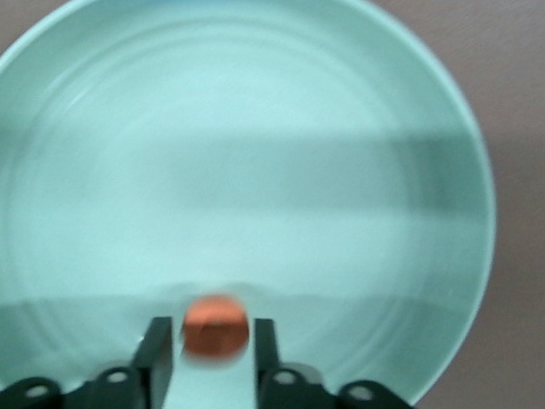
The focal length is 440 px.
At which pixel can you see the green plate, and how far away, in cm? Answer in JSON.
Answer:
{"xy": [218, 139], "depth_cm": 16.6}

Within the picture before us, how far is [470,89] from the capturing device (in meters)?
0.177

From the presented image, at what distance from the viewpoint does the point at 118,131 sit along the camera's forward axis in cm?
16.0

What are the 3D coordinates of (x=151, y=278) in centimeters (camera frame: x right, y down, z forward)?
(-4.9, 3.0, 17.8)

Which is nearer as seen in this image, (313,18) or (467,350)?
(313,18)

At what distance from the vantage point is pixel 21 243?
163mm

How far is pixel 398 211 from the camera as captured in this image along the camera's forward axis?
18.2cm

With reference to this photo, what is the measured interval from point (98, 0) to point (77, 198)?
0.240 ft

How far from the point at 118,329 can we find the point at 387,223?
12.0cm

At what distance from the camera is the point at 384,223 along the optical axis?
0.602 feet

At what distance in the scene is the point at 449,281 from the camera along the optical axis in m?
0.180

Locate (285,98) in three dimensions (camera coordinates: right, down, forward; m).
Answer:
(0.005, -0.039, 0.164)

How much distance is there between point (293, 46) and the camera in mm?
155

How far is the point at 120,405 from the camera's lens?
10.7cm

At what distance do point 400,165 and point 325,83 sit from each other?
4.4 centimetres

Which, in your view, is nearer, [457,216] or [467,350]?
[457,216]

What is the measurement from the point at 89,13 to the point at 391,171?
122mm
